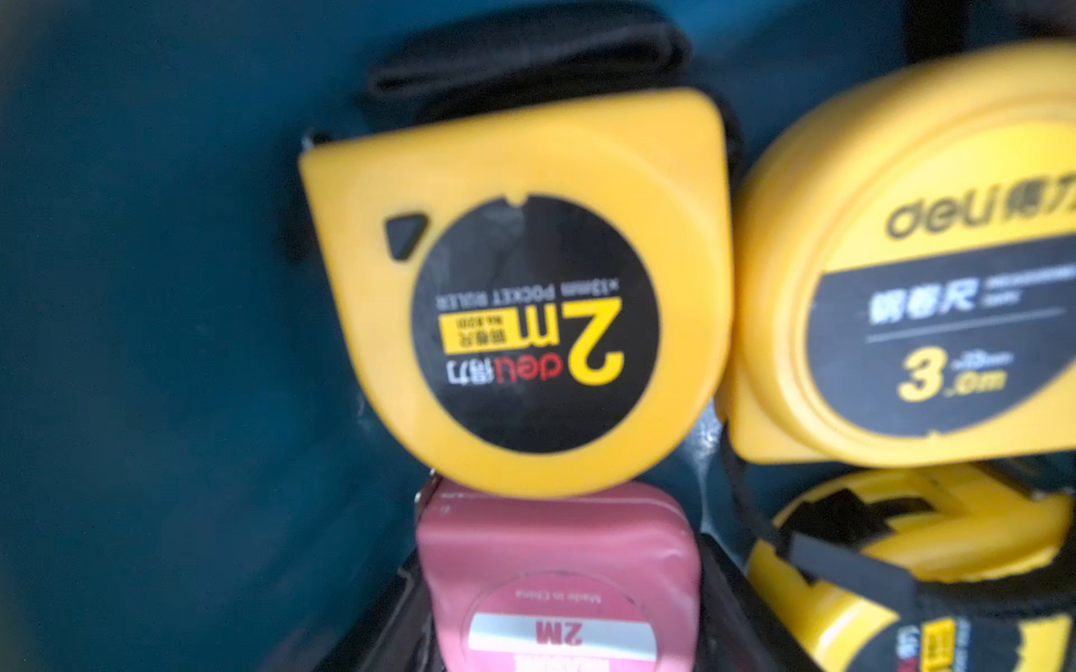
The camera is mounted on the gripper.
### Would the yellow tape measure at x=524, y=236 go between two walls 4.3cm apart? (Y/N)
N.

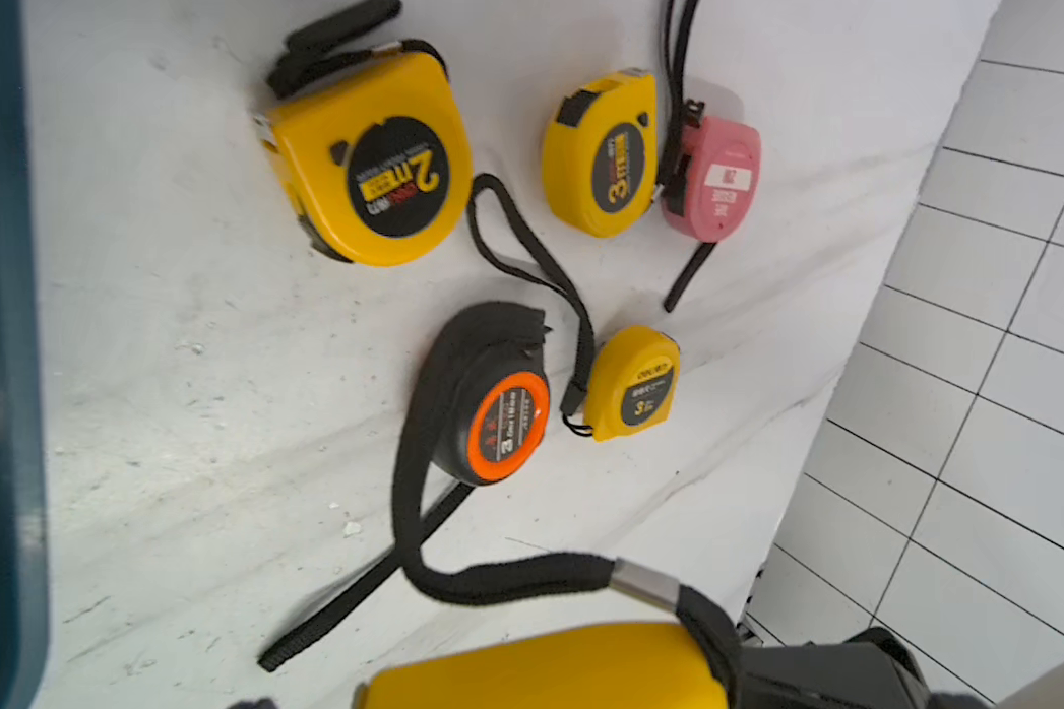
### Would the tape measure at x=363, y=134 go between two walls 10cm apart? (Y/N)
Y.

